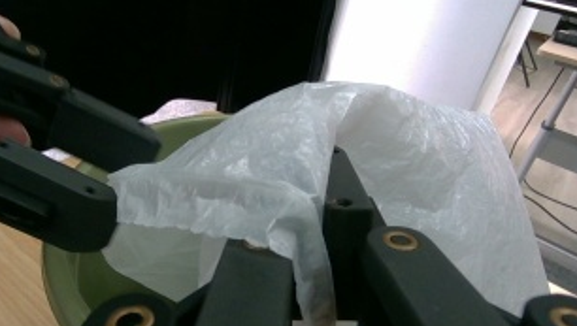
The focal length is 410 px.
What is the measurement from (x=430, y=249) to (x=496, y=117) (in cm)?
296.7

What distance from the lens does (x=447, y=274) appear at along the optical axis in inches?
2.50

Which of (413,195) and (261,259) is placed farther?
(413,195)

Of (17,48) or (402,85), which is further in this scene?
(402,85)

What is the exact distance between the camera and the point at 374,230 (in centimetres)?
7.5

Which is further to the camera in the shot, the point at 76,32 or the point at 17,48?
the point at 76,32

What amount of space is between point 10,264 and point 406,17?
65.87 inches

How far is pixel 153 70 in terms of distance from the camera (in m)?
1.480

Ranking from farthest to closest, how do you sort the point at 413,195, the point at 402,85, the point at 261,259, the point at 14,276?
the point at 402,85 > the point at 14,276 > the point at 413,195 > the point at 261,259

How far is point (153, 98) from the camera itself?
1553 mm

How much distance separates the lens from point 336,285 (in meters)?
0.081

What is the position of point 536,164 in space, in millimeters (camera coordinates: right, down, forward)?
(1343, 9, 2281)

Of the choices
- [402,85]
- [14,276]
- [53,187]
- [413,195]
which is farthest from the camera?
[402,85]

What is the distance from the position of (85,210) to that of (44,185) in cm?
1.4

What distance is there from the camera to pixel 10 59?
149 mm

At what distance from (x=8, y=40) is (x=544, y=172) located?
2.532 metres

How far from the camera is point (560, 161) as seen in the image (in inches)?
66.90

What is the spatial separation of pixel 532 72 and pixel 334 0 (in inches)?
96.66

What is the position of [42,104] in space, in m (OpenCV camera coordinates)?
(-0.096, -0.023, 0.154)

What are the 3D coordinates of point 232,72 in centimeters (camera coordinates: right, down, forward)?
(-23.8, -38.6, 172.6)

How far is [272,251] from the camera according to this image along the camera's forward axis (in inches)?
2.82

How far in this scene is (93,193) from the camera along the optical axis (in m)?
0.123

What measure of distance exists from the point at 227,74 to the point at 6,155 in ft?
5.485
